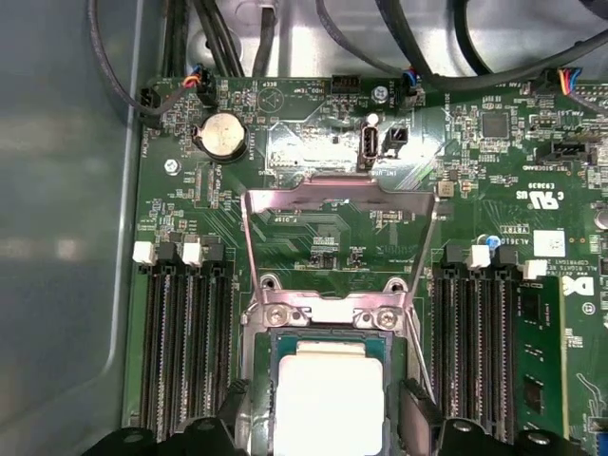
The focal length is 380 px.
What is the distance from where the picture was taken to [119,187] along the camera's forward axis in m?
0.164

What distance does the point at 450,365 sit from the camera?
157 millimetres

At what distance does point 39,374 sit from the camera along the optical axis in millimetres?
119

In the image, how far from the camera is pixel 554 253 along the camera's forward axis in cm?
16.2

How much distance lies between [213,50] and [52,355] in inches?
6.05

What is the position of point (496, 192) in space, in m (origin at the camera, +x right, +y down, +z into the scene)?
(0.085, -0.018, 0.166)

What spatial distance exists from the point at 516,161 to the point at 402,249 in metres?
0.065

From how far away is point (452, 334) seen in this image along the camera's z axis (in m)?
0.158

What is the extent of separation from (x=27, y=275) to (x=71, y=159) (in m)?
0.044

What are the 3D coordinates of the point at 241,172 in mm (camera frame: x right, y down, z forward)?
(-29, -28, 172)

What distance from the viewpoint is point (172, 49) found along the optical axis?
0.636 feet

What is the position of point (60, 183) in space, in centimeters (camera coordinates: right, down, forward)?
(-8.3, -1.7, 12.7)

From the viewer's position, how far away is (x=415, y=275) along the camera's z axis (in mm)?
163

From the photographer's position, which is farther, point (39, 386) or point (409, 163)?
point (409, 163)

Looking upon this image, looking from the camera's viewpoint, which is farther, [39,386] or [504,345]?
[504,345]

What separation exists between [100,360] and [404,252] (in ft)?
0.443

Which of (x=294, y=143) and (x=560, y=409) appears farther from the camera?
(x=294, y=143)

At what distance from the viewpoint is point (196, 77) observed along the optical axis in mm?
155

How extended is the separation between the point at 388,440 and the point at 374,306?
55mm

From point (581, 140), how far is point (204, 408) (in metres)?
0.204

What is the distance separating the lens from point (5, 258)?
0.344 ft
